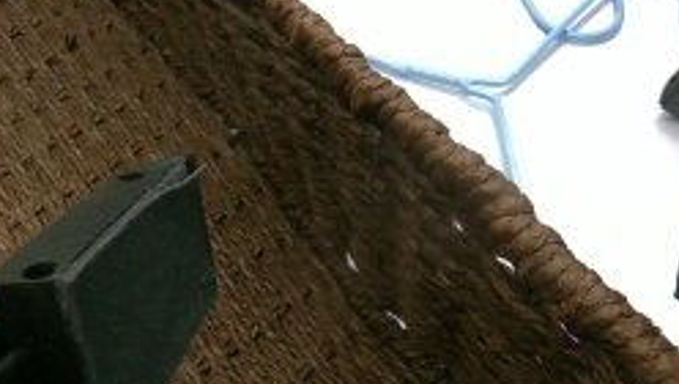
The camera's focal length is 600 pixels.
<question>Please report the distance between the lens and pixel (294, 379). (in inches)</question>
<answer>It's about 8.1 in away.</answer>
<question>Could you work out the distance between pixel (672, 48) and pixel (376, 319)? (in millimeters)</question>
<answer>Best guess: 211 mm.</answer>
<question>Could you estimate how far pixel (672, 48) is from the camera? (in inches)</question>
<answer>Around 11.4 in.</answer>
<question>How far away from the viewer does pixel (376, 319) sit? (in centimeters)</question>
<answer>It's 21.4 cm away.</answer>
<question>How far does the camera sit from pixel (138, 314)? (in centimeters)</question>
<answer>Around 8.2 cm.</answer>
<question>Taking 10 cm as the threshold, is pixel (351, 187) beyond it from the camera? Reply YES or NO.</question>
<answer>YES</answer>
